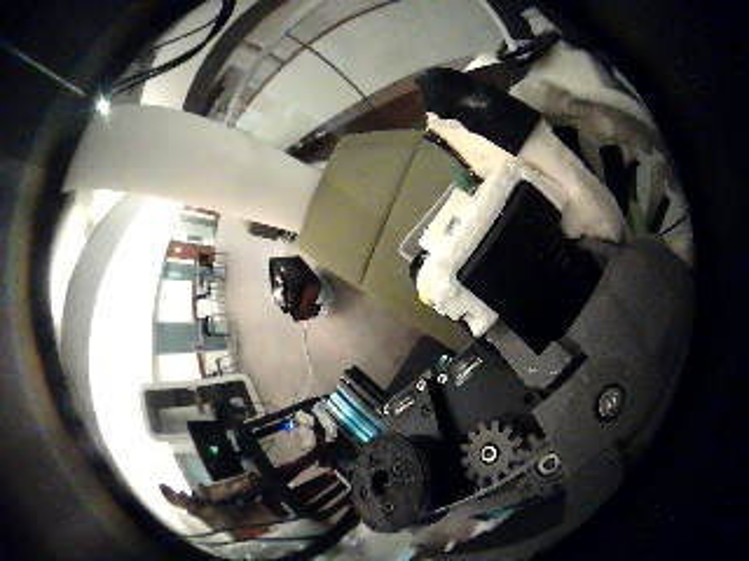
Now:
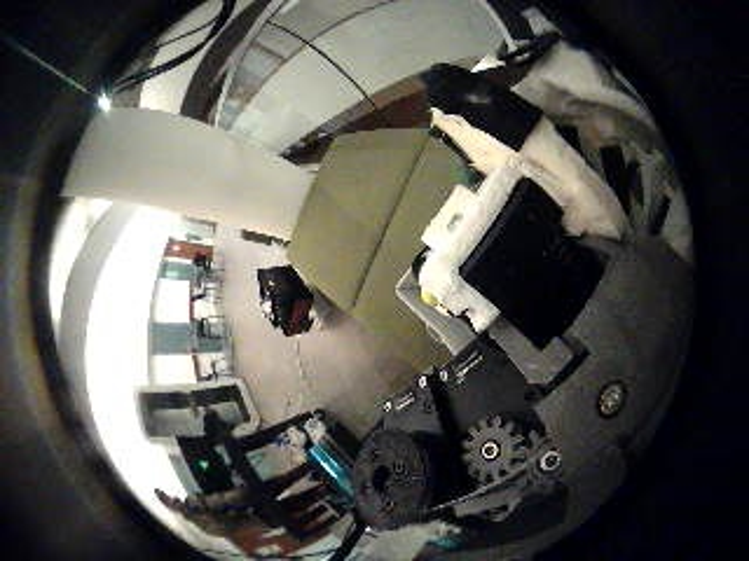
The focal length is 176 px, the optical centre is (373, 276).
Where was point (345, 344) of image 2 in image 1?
[352, 328]
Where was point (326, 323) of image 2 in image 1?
[333, 309]
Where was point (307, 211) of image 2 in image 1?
[317, 204]
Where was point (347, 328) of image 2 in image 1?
[354, 313]
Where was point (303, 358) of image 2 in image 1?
[310, 344]
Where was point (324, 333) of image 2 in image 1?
[331, 318]
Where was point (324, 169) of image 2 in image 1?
[330, 166]
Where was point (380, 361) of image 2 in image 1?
[384, 340]
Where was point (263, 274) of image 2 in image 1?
[274, 262]
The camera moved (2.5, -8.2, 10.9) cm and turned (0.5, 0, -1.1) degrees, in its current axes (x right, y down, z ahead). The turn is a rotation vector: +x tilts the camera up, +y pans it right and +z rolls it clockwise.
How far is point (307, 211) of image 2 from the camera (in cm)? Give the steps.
In image 1: (317, 204)
Lens distortion: small
Without the rotation = (317, 204) rotated by (-0.5, 0, 1.1) degrees = (319, 205)
Disparity in x = 319 - 307 = 12 px
Pixels from centre = 319 - 373 = -54 px
Depth = (focal length * move right - pixels from centre * move ahead) / disparity = (176 * 2.5 - (-54) * 10.9) / 12 = (440 - (-588.6)) / 12 = 1028.6 / 12 = 85.7 cm
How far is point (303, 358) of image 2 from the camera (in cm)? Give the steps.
In image 1: (310, 344)
Lens distortion: too large to triangulate
Depth by eye ~ 148.0 cm
